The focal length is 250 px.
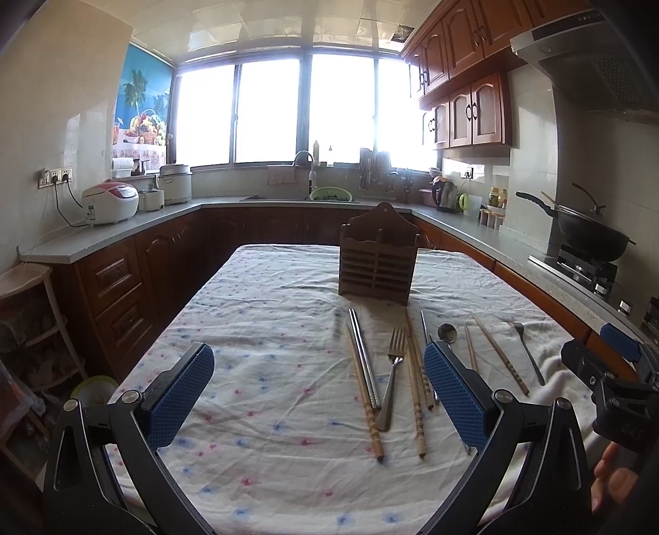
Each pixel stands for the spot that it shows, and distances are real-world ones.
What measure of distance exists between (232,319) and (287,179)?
1.843 meters

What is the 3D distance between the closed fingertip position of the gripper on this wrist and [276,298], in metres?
0.361

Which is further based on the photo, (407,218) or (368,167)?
(368,167)

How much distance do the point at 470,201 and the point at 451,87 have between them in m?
0.789

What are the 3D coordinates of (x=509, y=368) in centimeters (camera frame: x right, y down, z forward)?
(28.5, 14.6, 27.5)

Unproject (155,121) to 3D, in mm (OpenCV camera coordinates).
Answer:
(-1495, -1375, 1699)

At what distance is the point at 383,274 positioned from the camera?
1.545 feet

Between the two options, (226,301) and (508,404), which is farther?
(226,301)

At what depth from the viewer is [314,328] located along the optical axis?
0.396 metres

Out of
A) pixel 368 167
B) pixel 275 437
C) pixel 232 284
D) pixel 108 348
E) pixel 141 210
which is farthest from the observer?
pixel 368 167

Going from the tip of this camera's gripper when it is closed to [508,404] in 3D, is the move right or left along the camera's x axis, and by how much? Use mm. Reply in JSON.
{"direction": "right", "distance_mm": 60}

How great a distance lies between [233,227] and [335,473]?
1652 millimetres

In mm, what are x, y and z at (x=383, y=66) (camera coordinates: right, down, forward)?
(639, -1973, 1814)

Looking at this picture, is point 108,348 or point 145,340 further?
point 145,340

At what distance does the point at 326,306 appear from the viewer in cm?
45.8

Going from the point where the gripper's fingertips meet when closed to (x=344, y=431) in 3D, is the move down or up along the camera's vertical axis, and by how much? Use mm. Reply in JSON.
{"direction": "down", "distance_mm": 127}

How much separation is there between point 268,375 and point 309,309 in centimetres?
17.4

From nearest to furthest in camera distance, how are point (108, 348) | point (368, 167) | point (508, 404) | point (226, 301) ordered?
1. point (508, 404)
2. point (226, 301)
3. point (108, 348)
4. point (368, 167)

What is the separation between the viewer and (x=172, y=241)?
127.7cm

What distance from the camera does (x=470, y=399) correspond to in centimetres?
6.4

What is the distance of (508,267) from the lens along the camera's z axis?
25.47 inches

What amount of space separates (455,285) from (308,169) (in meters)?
1.744

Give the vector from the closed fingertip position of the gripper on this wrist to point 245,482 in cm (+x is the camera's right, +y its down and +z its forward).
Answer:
(-6.1, 14.9, 2.5)

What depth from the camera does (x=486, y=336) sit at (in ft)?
1.186

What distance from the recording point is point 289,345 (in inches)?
13.80

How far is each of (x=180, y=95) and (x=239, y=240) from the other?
1.848 m

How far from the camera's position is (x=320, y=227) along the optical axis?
5.381 ft
